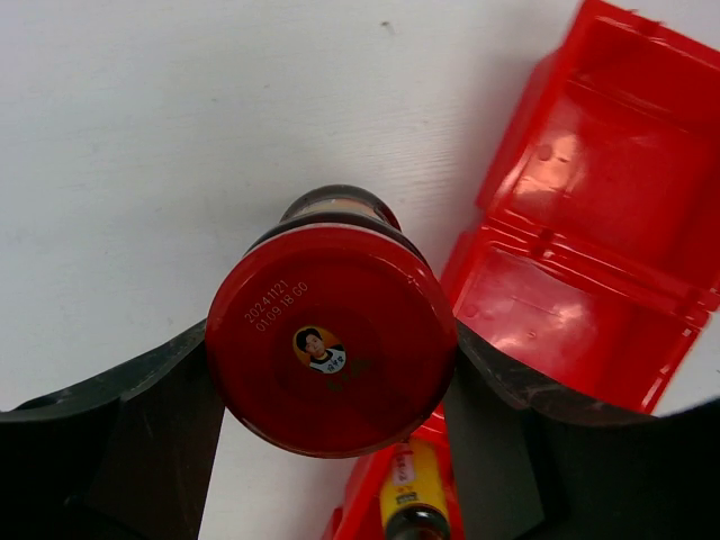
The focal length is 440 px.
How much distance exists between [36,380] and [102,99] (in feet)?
0.733

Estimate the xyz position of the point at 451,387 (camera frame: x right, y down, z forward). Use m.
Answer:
(0.026, 0.030, 0.117)

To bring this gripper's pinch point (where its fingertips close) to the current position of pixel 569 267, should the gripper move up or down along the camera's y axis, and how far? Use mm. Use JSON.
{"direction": "up", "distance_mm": 21}

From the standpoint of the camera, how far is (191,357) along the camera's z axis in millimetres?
104

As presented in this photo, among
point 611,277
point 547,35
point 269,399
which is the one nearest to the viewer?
point 269,399

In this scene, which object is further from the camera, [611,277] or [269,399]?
[611,277]

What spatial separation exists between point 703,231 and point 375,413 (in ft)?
0.964

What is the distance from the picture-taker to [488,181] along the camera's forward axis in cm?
28.6

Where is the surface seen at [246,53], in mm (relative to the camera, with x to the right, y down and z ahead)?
(-71, -150, 297)

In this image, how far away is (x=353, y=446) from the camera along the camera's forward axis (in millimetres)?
120

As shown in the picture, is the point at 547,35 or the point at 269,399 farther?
the point at 547,35

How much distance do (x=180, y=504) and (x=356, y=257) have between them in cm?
6.8

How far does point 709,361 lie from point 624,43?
24.6 centimetres

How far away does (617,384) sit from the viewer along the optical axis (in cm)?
31.3

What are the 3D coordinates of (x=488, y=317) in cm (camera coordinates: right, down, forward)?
(10.1, 3.2, 32.4)

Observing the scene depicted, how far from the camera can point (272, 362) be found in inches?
4.54

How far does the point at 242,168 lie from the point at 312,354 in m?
0.228

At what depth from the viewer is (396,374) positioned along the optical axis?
0.376 feet

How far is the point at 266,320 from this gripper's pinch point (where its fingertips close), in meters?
0.041

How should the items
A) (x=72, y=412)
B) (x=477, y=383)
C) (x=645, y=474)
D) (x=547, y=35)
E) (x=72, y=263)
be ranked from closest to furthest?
1. (x=645, y=474)
2. (x=72, y=412)
3. (x=477, y=383)
4. (x=547, y=35)
5. (x=72, y=263)

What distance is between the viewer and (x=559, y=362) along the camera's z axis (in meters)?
0.328

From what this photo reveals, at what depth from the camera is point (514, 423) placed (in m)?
0.072

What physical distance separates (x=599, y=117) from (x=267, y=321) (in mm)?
288

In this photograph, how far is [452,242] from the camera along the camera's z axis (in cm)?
31.7

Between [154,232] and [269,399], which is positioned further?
[154,232]

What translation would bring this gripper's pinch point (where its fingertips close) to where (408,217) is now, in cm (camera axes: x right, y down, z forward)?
(4.6, -5.7, 16.5)

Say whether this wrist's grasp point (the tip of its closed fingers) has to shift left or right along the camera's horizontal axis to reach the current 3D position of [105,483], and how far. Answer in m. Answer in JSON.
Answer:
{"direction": "left", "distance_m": 0.033}
